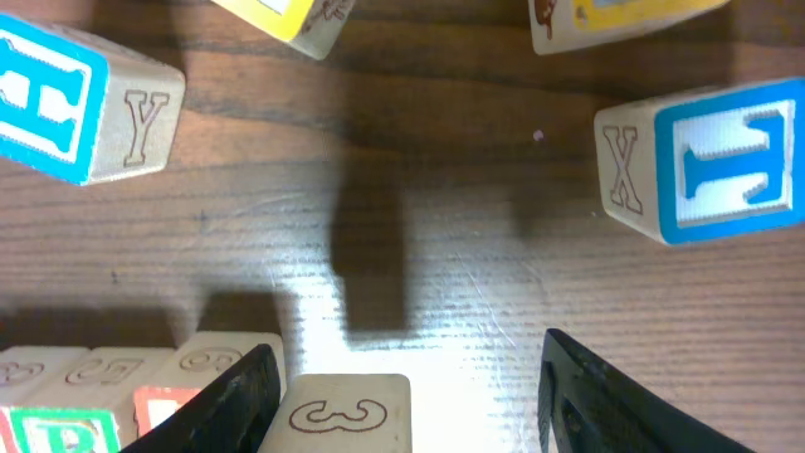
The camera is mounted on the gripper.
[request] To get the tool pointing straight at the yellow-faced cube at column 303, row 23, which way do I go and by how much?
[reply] 0.019 m left, 0.074 m up
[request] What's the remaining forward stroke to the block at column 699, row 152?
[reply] 0.010 m
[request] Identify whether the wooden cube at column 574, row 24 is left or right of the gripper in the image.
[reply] right
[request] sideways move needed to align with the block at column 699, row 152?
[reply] 0.062 m right
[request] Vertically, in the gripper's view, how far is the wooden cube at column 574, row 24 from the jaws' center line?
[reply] 0.074 m up
